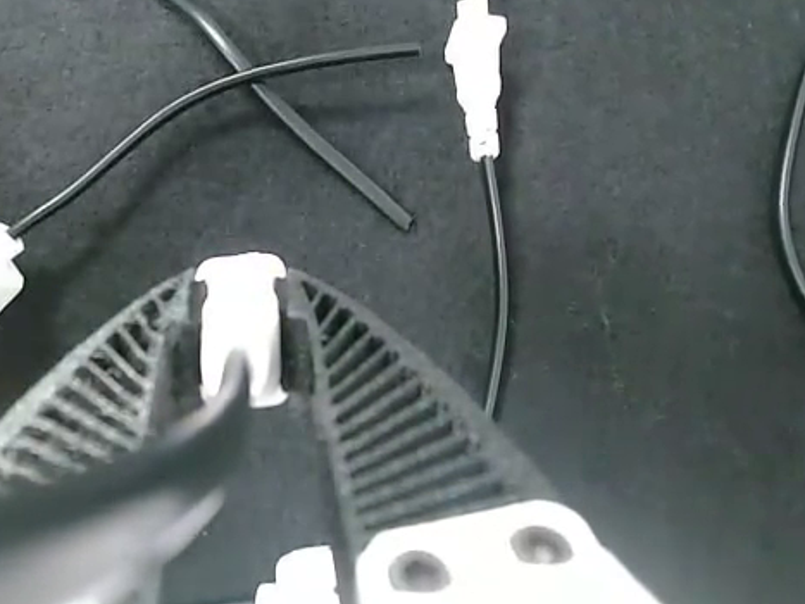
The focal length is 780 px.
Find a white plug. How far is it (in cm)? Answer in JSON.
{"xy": [473, 50], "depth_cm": 22.6}
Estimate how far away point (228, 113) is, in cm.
24.0
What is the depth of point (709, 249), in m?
0.22
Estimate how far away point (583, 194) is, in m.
0.23
